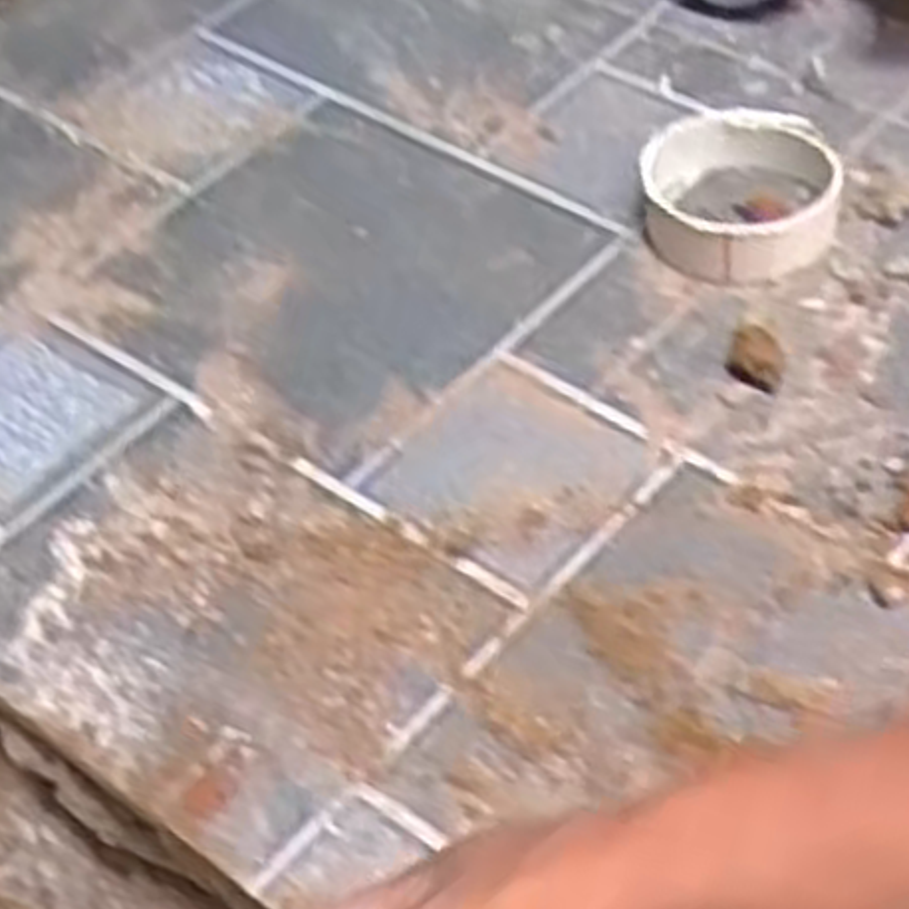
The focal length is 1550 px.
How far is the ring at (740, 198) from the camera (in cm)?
71.8
